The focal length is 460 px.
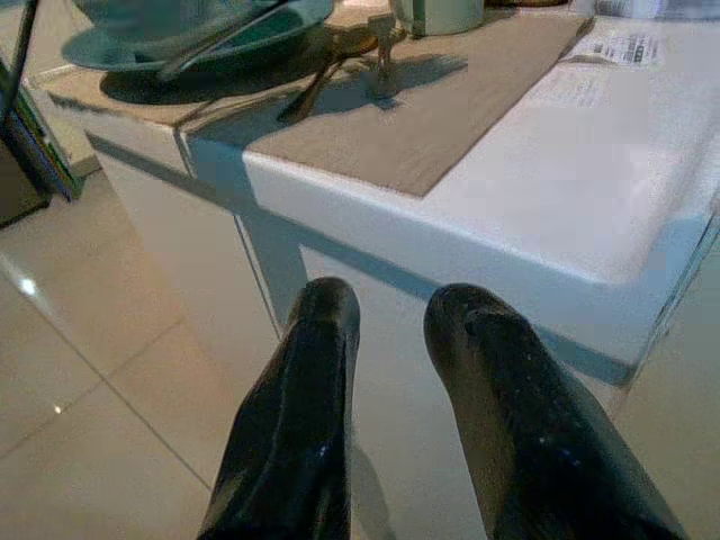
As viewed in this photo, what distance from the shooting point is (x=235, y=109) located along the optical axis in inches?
12.89

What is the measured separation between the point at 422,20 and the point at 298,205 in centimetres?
24.3

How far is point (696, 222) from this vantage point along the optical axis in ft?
0.477

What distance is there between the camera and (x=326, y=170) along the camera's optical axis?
0.824 ft

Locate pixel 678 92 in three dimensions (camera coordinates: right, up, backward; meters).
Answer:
(0.196, 0.105, -0.276)

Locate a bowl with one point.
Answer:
[169, 28]

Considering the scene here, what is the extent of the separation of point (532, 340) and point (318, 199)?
19.5cm

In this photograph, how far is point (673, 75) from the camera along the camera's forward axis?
0.296 metres

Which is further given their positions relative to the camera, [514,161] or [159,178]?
[159,178]

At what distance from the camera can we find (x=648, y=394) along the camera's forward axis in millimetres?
193

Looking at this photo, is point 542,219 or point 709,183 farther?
point 542,219

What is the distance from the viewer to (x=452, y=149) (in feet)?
0.830

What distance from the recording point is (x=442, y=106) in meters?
0.295

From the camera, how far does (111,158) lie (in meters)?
0.468

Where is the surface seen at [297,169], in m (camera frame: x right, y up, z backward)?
(-0.035, 0.054, -0.258)

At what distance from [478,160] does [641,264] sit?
0.102 meters

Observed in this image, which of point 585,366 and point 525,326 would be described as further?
point 585,366

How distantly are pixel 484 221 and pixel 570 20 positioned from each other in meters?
0.308
